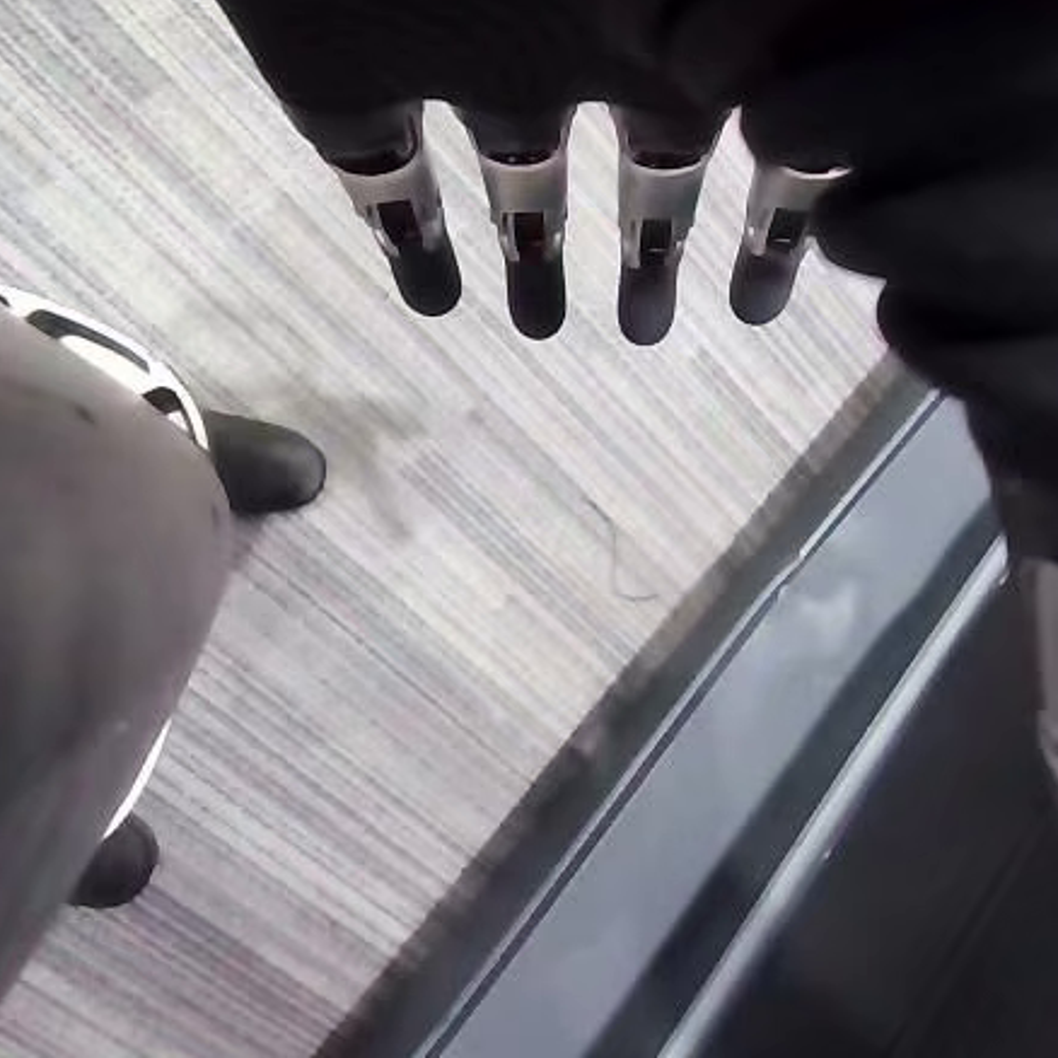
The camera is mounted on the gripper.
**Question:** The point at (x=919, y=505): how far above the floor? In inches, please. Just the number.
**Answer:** 4.8

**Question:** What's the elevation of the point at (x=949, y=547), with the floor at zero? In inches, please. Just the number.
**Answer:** 4.8

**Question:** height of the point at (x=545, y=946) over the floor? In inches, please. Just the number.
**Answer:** 5.1

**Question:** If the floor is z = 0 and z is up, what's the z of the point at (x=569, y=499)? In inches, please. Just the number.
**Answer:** 0.0

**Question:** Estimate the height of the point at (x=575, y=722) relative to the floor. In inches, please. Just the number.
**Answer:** 0.0

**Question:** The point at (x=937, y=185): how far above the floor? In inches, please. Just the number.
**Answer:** 21.8

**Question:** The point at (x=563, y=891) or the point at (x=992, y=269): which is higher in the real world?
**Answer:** point at (x=992, y=269)

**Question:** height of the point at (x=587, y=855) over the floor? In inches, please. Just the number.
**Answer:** 5.0

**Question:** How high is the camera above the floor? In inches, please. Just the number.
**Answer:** 23.7

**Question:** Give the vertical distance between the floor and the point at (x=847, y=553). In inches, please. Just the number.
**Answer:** 4.8

